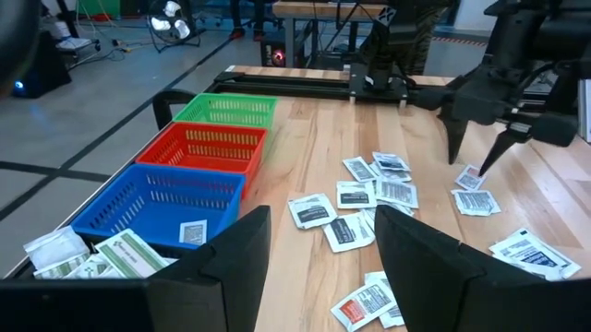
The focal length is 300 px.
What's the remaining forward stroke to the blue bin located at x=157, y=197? 26.0 cm
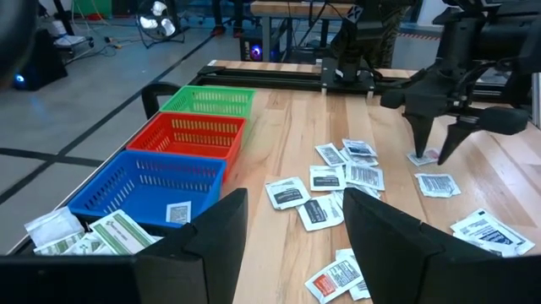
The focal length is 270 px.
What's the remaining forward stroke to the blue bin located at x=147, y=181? 26.1 cm
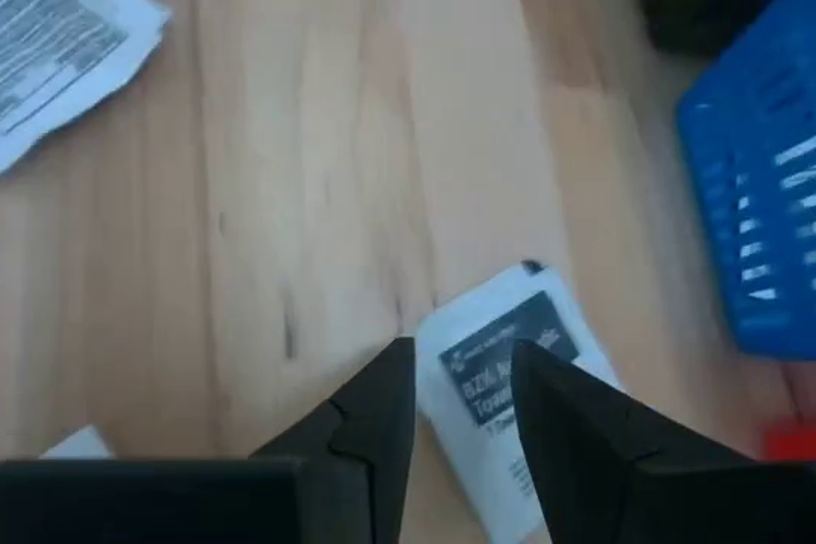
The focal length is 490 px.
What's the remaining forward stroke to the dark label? 1.0 cm
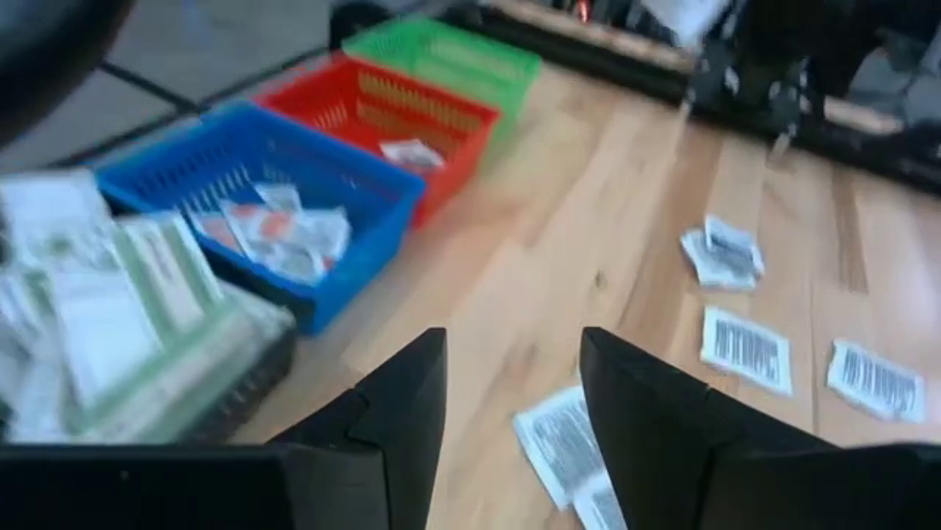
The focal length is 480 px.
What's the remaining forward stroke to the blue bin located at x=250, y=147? 24.7 cm
